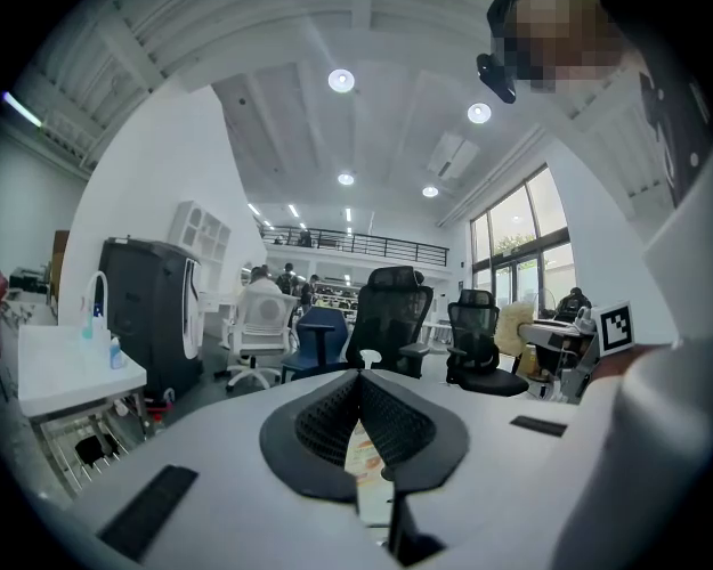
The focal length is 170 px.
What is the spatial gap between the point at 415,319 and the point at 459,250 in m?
6.16

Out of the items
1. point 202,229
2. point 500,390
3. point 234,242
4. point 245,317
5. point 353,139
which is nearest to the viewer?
point 500,390

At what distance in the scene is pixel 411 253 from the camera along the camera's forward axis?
6.46 metres

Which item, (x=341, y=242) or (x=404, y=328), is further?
(x=341, y=242)

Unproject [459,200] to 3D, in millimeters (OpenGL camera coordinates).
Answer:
(3620, 3009, -5209)

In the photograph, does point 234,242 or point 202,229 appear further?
point 234,242

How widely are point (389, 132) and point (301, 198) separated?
12.420 feet

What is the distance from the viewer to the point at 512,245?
11.792 feet

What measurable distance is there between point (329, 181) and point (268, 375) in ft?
20.07

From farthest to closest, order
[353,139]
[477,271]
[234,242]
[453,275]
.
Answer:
[453,275]
[477,271]
[353,139]
[234,242]

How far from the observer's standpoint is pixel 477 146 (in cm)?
318.0

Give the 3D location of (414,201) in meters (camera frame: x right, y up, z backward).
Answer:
(2.230, 3.227, -6.060)

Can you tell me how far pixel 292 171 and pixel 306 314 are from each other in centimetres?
590.4

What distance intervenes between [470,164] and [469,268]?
3327 mm

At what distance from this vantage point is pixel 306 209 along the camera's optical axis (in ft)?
20.34

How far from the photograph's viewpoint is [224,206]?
7.924 feet

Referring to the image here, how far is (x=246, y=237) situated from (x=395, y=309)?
369.9 centimetres

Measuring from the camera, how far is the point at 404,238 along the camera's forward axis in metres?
6.60

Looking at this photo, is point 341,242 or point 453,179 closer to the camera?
point 453,179

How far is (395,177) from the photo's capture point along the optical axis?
529.4 cm

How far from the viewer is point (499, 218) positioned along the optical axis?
4.12 meters

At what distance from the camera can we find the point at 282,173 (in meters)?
5.20

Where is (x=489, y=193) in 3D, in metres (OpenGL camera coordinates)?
(3.908, 2.701, -3.960)
